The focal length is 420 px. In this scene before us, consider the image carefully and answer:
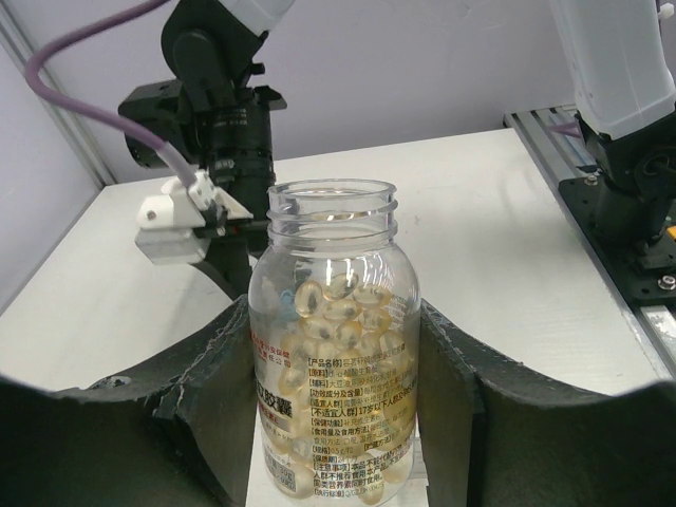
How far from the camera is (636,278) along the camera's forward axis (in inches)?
15.13

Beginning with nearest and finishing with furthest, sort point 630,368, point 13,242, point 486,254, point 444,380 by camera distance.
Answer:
point 444,380
point 630,368
point 486,254
point 13,242

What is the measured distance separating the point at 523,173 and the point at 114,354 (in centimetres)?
54.0

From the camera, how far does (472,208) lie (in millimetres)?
511

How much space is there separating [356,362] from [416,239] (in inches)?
15.58

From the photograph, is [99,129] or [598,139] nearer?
[598,139]

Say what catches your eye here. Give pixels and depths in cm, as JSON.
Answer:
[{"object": "bottle", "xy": [332, 349], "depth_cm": 10.4}]

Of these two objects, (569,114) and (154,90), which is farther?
(569,114)

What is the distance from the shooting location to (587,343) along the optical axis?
1.154ft

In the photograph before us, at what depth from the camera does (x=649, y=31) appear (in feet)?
0.953

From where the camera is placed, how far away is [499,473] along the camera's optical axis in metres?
0.063

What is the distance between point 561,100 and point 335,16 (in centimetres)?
38.1

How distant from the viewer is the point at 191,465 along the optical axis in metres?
0.076

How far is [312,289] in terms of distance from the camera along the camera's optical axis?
0.103m

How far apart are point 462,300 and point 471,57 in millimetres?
409

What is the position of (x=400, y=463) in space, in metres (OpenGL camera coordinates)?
(0.018, -0.060, -0.121)

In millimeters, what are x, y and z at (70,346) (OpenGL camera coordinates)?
(-302, -101, -462)

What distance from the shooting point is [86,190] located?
73.3cm
